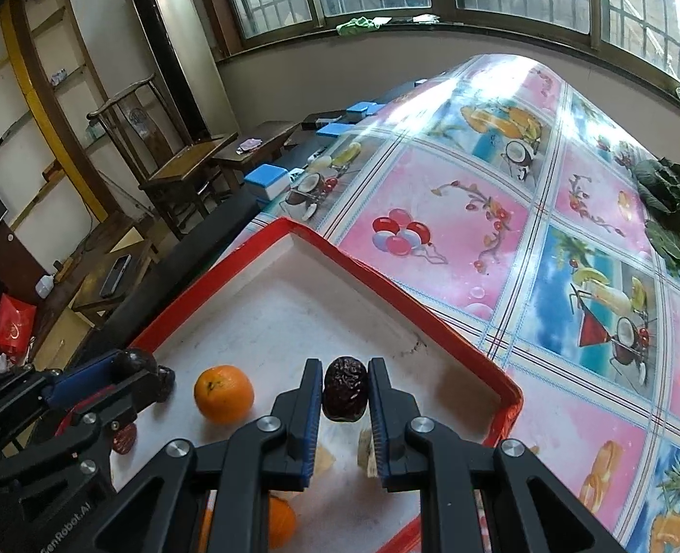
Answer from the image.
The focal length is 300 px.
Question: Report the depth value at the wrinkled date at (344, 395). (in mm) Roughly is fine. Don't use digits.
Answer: One hundred eight millimetres

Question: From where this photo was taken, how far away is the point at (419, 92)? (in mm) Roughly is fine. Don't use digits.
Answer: Three hundred four millimetres

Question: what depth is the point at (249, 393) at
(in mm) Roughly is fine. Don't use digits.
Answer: One hundred fifty-four millimetres

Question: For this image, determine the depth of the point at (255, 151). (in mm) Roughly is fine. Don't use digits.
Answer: One thousand eighty-six millimetres

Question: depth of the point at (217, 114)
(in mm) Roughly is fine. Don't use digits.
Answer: One thousand four hundred sixty-six millimetres

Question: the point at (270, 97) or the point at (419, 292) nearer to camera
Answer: The point at (419, 292)

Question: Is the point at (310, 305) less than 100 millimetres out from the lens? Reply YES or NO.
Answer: NO

